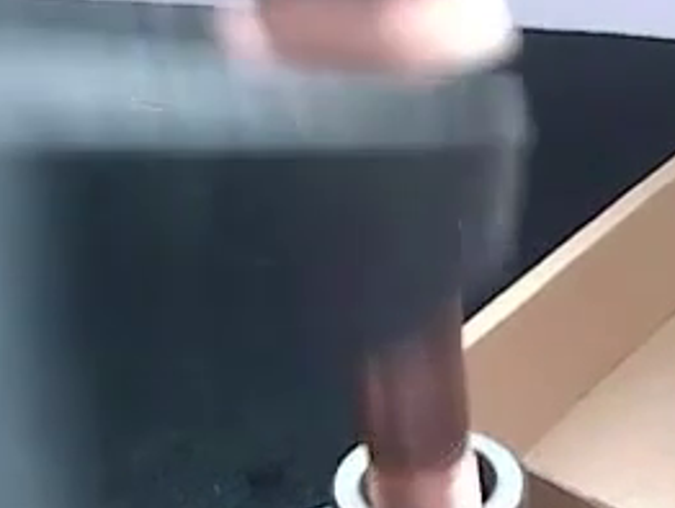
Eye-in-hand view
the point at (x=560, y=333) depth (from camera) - 10.5 inches
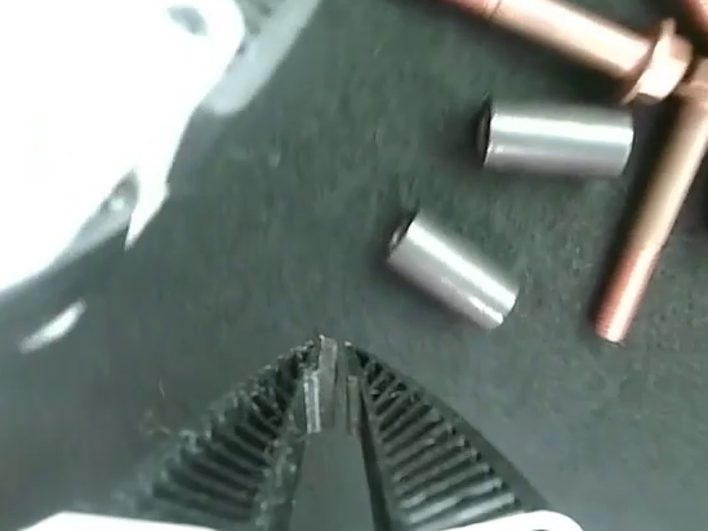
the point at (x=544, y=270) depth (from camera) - 6.9 inches
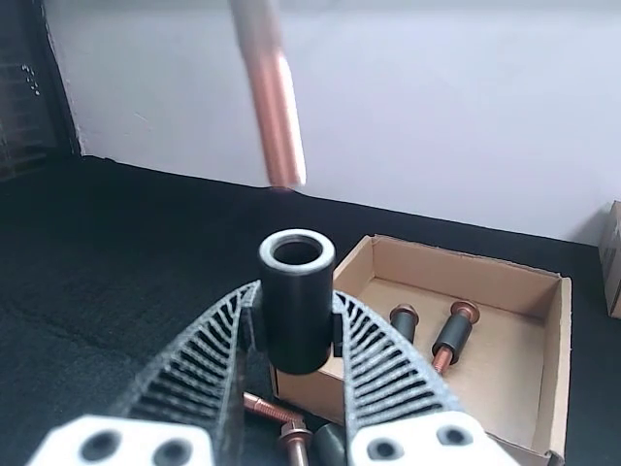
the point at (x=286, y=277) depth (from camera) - 4.1 inches
